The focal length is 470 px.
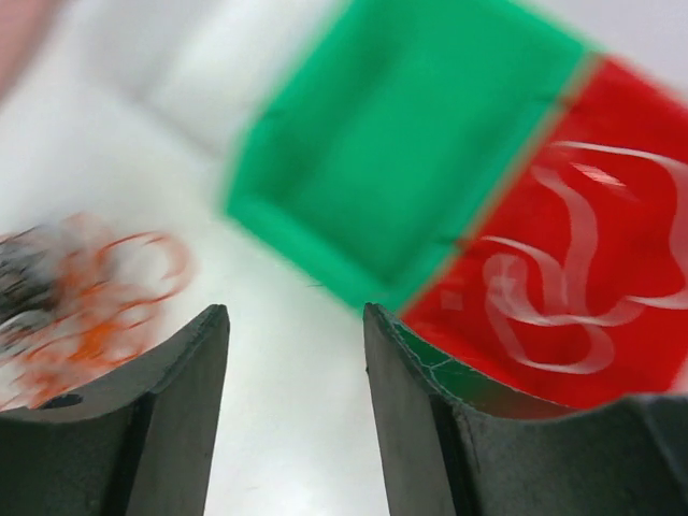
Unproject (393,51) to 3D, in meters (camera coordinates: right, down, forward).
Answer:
(0.032, -0.137, 0.312)

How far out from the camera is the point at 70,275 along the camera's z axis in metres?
0.292

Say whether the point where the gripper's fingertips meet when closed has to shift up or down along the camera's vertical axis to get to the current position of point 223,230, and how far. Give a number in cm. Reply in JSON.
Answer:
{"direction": "up", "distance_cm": 3.6}

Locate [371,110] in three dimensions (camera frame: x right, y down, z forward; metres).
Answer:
(0.018, -0.099, 0.315)

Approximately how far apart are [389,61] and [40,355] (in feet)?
1.003

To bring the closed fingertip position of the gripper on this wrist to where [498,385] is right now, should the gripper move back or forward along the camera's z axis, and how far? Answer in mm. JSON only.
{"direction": "back", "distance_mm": 61}

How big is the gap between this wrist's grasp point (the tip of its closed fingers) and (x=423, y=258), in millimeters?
107

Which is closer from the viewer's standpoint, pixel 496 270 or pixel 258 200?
pixel 258 200

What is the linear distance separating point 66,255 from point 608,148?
344 mm

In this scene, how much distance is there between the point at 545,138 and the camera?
0.803 feet

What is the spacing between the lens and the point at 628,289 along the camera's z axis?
0.282 m

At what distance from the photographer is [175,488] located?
0.267 ft

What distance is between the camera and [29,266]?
29.4 cm

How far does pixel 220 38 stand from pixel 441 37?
0.491 ft

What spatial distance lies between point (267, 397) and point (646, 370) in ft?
0.690

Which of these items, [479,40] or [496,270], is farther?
[496,270]

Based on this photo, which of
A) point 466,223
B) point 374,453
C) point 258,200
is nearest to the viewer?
point 466,223

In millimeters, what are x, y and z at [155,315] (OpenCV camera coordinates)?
(-126, 38, 299)

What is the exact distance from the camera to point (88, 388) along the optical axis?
0.079 metres

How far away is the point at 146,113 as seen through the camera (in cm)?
31.2

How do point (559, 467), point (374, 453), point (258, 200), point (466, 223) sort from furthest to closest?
point (374, 453)
point (258, 200)
point (466, 223)
point (559, 467)

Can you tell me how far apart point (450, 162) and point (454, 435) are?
27.0 centimetres

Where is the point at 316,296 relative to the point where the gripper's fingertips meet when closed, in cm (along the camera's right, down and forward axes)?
(-0.2, 0.8, 15.6)

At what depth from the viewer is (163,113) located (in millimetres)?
312

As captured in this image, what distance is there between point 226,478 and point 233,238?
0.157 metres

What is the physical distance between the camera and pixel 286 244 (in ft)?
0.882
